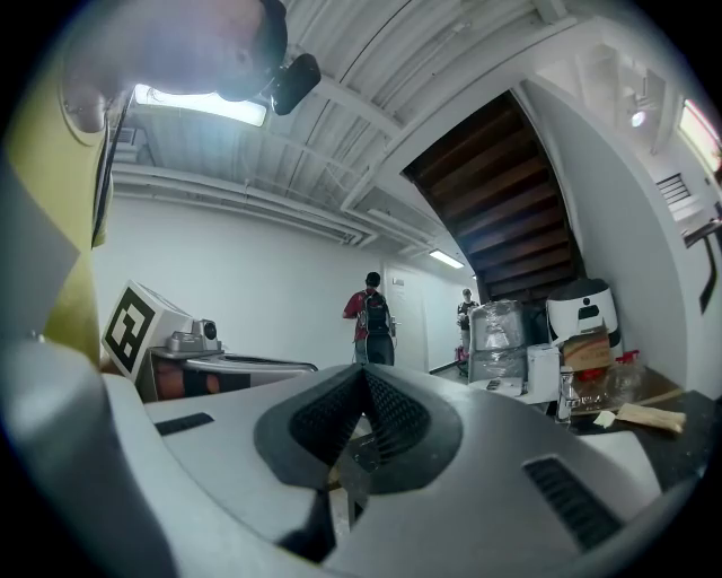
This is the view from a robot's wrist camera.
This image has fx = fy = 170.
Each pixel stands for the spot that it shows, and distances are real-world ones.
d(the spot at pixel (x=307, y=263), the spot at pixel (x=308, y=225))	1.9 feet
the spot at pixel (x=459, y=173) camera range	4.7 feet
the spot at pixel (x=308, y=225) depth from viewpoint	7.7 feet
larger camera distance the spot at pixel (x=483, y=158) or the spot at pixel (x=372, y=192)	the spot at pixel (x=372, y=192)
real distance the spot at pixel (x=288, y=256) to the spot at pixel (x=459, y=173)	7.4 feet
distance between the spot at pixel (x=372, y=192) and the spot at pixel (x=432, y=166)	2.9 feet
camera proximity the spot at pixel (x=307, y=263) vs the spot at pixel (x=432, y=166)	the spot at pixel (x=432, y=166)
